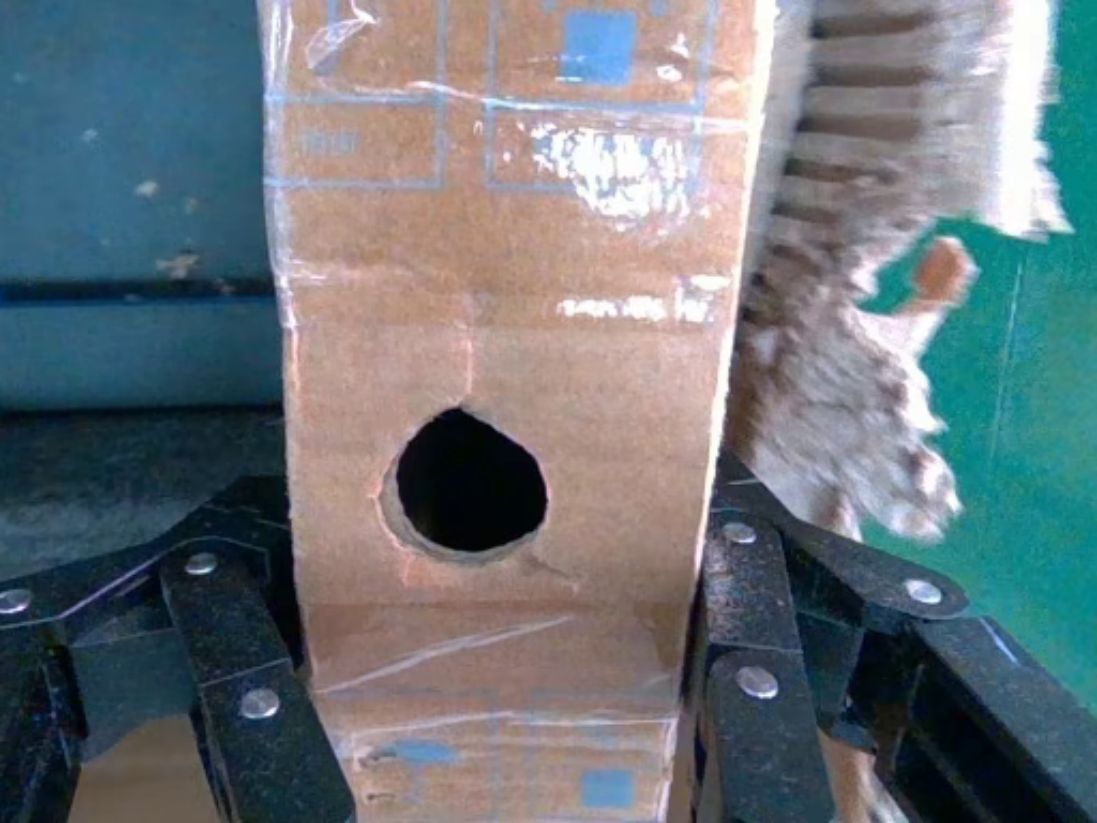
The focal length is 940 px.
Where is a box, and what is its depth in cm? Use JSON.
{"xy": [513, 24], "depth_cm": 9.3}
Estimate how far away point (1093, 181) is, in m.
0.36
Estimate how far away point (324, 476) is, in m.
0.11
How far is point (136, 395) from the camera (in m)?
0.34
